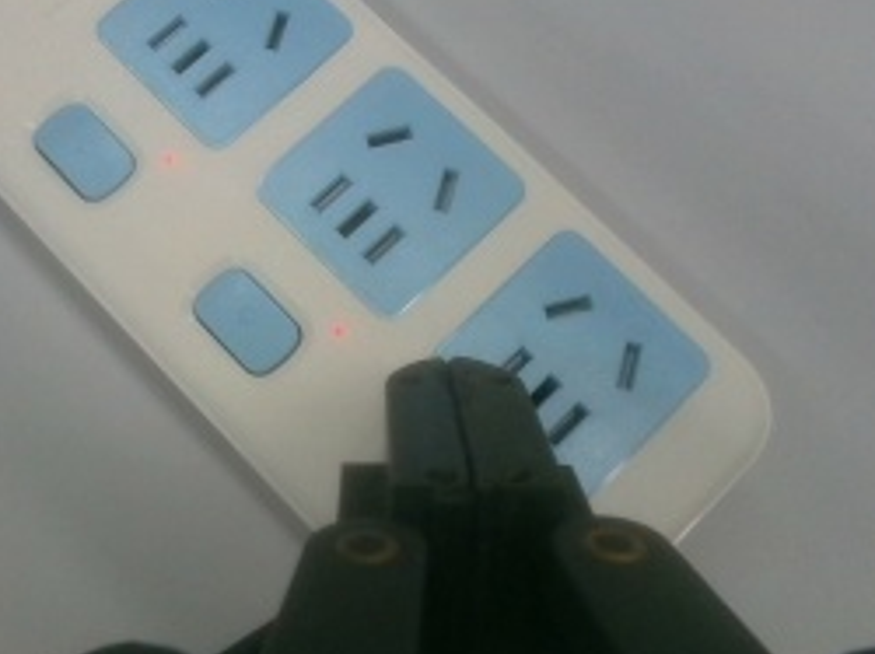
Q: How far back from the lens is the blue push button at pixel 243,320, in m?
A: 0.127 m.
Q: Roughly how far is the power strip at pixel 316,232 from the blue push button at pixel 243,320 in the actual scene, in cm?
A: 1.9 cm.
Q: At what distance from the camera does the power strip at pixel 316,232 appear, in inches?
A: 5.1 in.
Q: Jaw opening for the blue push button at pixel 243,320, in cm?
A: 1.1 cm.
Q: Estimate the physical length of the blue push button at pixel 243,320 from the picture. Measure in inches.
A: 0.7 in.
